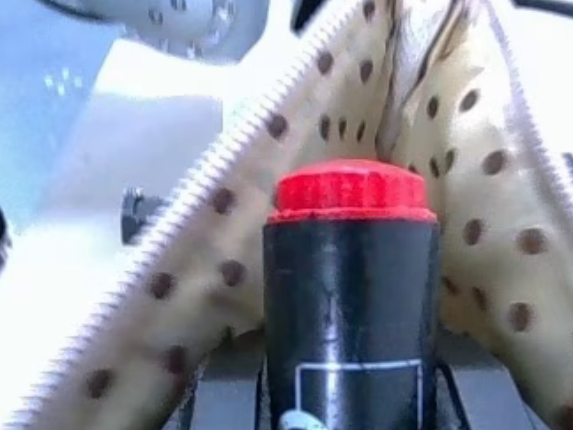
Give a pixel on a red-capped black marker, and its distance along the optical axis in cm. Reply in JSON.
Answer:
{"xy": [347, 402], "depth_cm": 7.0}

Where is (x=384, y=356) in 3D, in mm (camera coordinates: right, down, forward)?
(10, 15, 72)

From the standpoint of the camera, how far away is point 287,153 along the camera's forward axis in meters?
0.10

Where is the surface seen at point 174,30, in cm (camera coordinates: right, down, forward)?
(-4.1, -6.7, 26.5)

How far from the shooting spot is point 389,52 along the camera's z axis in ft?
0.37

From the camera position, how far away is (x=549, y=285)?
85mm

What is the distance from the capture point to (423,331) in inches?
2.97

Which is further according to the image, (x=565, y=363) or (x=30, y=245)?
(x=30, y=245)

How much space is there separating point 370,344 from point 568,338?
1.07 inches

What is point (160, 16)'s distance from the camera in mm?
261

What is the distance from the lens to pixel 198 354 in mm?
87

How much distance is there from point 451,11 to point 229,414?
2.70 inches

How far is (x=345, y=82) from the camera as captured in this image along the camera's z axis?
10.4cm

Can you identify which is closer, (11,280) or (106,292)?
(106,292)

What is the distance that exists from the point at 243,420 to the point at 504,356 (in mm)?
43

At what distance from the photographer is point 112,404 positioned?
7.7 cm

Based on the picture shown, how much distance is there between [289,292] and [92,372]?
0.02 meters
